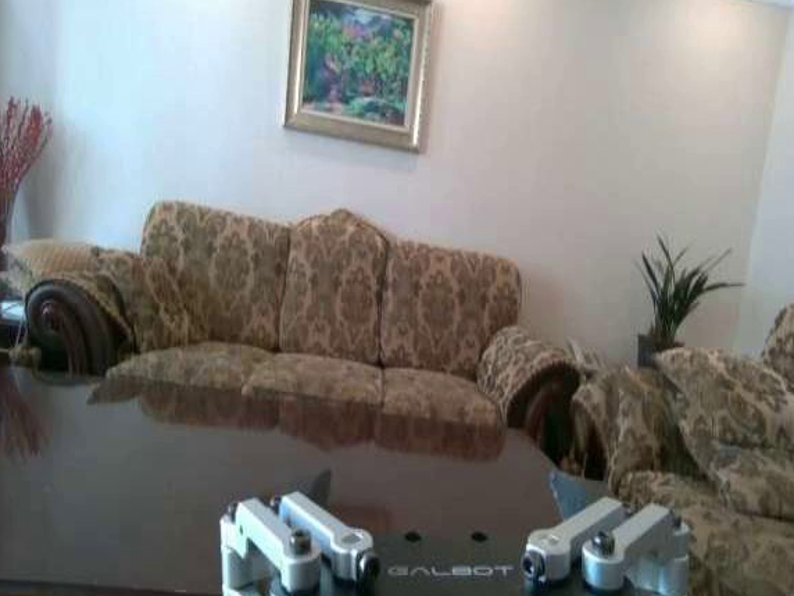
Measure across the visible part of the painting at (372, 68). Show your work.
Actual span ≈ 79.3 cm
Opposite edges: (290, 61), (425, 73)
Span in pixels = √((425 − 290)² + (73 − 61)²) = 136 px
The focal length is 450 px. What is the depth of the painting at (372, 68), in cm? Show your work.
Distance from the camera = focal length × actual span / span in pixels = 450 × 79.3 / 136 = 262.4 cm
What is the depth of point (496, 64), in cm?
271.8
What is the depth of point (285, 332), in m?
2.425
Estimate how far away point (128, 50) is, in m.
2.571
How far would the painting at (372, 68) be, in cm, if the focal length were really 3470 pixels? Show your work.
Distance from the camera = focal length × actual span / span in pixels = 3470 × 79.3 / 136 = 2023.3 cm
